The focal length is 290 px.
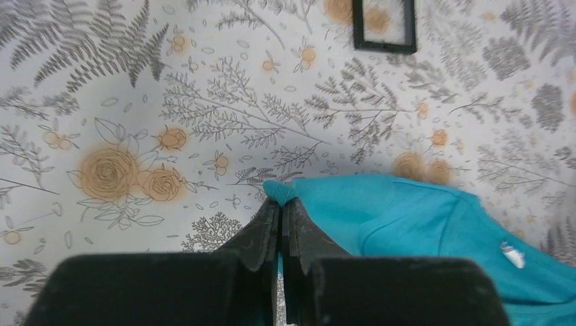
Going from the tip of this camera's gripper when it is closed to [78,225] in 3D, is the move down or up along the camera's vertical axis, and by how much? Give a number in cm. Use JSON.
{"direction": "down", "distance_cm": 2.7}

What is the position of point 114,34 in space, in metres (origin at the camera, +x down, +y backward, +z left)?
(-0.106, -0.233, 0.141)

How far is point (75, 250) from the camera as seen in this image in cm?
22.2

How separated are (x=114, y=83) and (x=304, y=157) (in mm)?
171

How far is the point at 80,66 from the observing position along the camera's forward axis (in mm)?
226

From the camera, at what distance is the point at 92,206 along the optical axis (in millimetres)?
226

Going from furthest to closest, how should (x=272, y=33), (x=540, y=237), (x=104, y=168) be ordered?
(x=540, y=237), (x=272, y=33), (x=104, y=168)

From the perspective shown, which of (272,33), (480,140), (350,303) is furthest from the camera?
(480,140)

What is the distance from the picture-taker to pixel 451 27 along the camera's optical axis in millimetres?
329

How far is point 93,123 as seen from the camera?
8.96 inches

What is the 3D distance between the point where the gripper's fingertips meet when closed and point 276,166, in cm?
12.0

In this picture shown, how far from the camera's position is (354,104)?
29.2 centimetres

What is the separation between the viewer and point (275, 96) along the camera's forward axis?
26.9 cm

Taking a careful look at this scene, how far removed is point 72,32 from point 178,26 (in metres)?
0.080

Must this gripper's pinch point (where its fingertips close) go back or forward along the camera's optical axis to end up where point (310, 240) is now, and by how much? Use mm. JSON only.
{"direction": "back", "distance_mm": 63}

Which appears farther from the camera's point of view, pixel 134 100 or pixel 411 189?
pixel 411 189

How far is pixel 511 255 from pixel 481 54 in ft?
0.755

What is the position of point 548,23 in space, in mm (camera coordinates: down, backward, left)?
(-184, -373, -334)

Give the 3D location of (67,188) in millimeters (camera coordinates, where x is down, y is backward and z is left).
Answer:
(17, -222, 170)

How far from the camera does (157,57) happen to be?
24.2 cm

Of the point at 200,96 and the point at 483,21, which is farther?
the point at 483,21

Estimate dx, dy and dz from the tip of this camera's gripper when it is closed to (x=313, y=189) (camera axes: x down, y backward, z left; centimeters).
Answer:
(0.0, -8.4, -2.1)

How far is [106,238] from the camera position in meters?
0.228

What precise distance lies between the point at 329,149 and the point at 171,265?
0.257 m

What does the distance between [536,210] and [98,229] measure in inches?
18.72

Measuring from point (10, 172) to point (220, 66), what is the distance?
177 millimetres

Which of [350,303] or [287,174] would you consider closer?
[350,303]
